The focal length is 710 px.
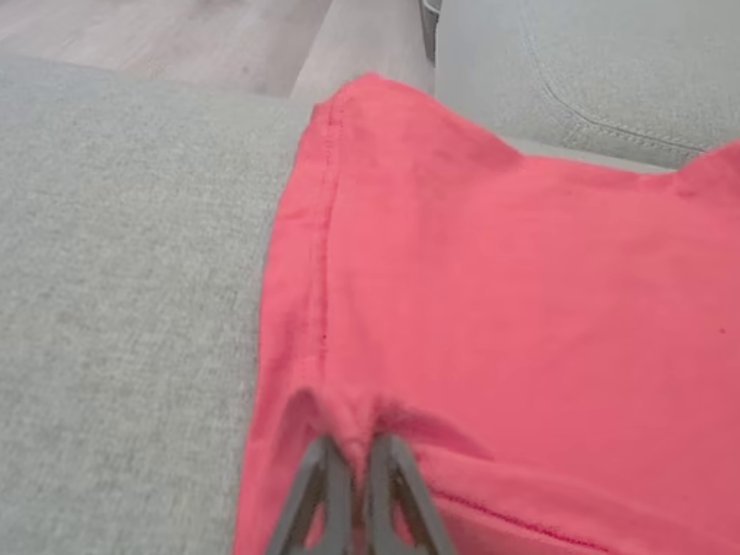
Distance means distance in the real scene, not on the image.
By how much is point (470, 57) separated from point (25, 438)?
31.71 inches

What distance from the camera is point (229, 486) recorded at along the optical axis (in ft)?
0.451

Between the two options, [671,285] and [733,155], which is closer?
[671,285]

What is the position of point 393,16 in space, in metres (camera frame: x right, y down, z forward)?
(0.064, -0.676, 1.997)

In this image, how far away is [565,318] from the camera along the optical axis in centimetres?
20.3

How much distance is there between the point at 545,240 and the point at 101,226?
14.0cm

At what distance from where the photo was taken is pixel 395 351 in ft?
0.578

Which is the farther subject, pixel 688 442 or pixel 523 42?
pixel 523 42

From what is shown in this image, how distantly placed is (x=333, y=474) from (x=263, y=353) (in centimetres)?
7.7

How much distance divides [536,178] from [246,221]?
0.403 feet

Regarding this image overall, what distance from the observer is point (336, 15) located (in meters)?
1.917

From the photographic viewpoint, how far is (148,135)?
0.273 meters

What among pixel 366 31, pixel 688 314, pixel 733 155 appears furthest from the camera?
pixel 366 31

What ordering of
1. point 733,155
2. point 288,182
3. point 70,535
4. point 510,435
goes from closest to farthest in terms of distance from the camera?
point 70,535, point 510,435, point 288,182, point 733,155

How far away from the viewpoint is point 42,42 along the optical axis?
139.8 cm

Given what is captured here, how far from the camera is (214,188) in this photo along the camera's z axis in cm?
24.1

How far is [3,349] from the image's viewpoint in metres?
0.161

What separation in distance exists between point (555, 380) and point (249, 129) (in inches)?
6.72

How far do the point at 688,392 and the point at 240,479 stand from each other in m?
0.118

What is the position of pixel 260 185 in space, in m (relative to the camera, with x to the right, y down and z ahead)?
(-0.037, -0.030, 0.248)

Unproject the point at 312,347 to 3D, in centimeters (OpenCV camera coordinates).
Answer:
(-1.3, 1.7, 16.8)

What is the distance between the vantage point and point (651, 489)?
0.495 ft

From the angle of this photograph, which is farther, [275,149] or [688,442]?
[275,149]
